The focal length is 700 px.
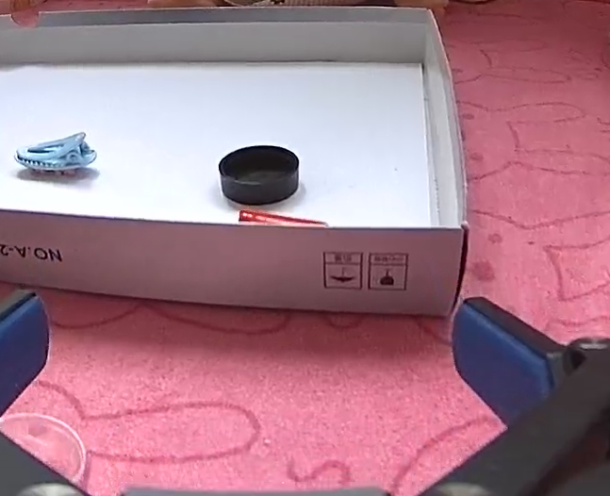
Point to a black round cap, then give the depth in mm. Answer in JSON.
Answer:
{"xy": [258, 173], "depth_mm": 296}

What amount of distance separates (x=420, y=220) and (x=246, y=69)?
6.97 inches

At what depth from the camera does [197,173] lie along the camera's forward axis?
308 millimetres

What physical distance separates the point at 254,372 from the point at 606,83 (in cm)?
28.3

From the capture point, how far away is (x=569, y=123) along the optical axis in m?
0.336

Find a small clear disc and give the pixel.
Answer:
[44, 438]

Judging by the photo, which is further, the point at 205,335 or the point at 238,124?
the point at 238,124

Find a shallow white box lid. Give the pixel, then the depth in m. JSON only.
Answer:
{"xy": [115, 263], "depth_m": 0.229}

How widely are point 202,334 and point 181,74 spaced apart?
218 millimetres

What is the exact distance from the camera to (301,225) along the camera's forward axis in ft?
0.696

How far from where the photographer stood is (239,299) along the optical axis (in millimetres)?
232

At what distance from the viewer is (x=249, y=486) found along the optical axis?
18.0cm

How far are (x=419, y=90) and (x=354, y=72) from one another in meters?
0.043

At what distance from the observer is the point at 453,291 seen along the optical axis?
0.727ft

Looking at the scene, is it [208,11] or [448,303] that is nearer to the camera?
[448,303]

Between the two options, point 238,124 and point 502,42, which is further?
point 502,42

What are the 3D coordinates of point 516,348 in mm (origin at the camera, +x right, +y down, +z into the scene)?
(34, 17, 110)

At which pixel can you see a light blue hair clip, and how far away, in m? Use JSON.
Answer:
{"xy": [58, 155], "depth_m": 0.299}

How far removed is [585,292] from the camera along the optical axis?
0.234m

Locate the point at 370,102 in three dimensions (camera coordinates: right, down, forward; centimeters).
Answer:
(3.4, -7.5, 35.9)

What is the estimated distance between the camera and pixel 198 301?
23.6 cm
